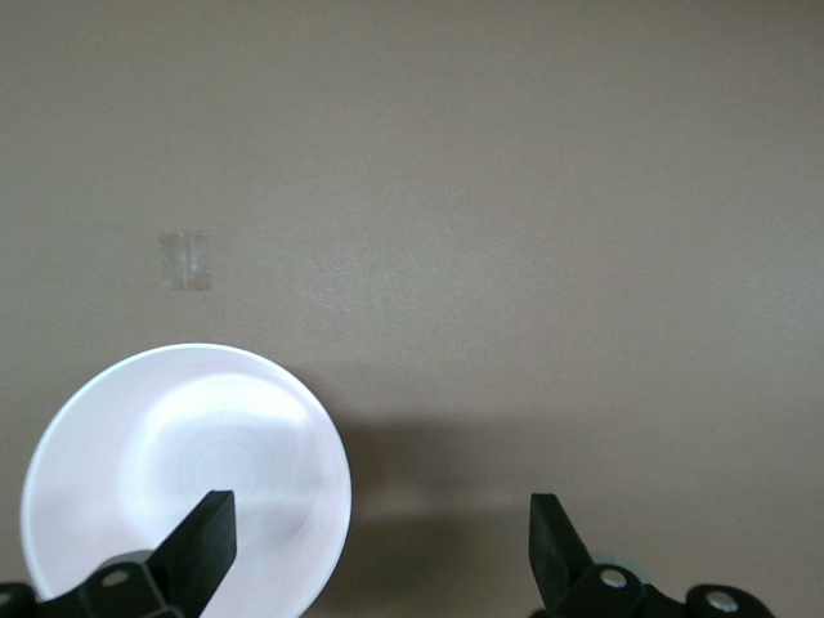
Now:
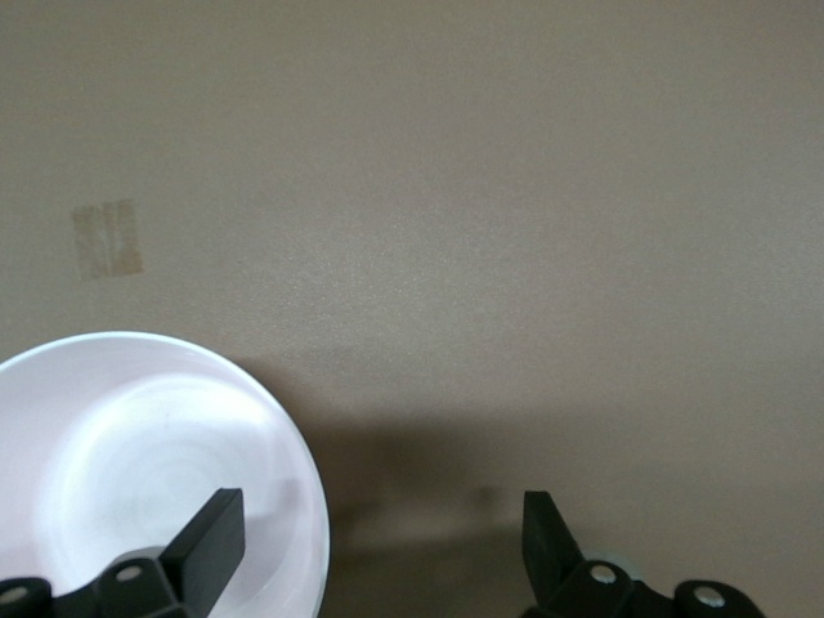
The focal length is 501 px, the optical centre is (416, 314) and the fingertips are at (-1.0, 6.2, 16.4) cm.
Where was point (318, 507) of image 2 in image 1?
[341, 483]
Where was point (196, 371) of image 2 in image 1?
[249, 372]
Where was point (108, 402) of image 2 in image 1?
[177, 391]
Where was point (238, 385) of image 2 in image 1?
[282, 385]
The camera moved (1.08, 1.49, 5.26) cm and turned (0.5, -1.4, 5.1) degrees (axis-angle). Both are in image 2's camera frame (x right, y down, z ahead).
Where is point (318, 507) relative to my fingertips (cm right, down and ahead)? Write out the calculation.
Same point in image 1: (341, 483)
Lens distortion: small
With the camera's turn undone = (341, 483) rotated by (-0.5, 1.4, -5.1) degrees = (369, 493)
Disparity in x = 369 - 318 = 51 px
Pixels from centre = 369 - 416 = -47 px
Depth = (focal length * move right - pixels from centre * move ahead) / disparity = (501 * 1.08 - (-47) * 5.26) / 51 = (541.08 - (-247.22)) / 51 = 788.3 / 51 = 15.5 cm
Right of the camera = (x - centre x) * depth / focal length = (318 - 416) * 15.5 / 501 = -3.0 cm
Down from the camera = (y - centre y) * depth / focal length = (507 - 314) * 15.5 / 501 = 6.0 cm
Offset = (right, down, depth) - fingertips = (-3.0, 6.0, 15.5) - (-1.0, 6.2, 16.4) = (-2.0, -0.2, -0.9) cm
Is that point where the fingertips would close? maybe
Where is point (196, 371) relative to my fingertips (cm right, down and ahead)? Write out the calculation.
Same point in image 1: (249, 372)
Lens distortion: small
With the camera's turn undone = (249, 372) rotated by (-0.5, 1.4, -5.1) degrees = (268, 390)
Disparity in x = 268 - 196 = 72 px
Pixels from centre = 268 - 416 = -148 px
Depth = (focal length * move right - pixels from centre * move ahead) / disparity = (501 * 1.08 - (-148) * 5.26) / 72 = (541.08 - (-778.48)) / 72 = 1319.56 / 72 = 18.3 cm
Right of the camera = (x - centre x) * depth / focal length = (196 - 416) * 18.3 / 501 = -8.0 cm
Down from the camera = (y - centre y) * depth / focal length = (371 - 314) * 18.3 / 501 = 2.1 cm
Offset = (right, down, depth) - fingertips = (-8.0, 2.1, 18.3) - (-1.0, 6.2, 16.4) = (-7.0, -4.1, 1.9) cm
Is that point where the fingertips would close? no
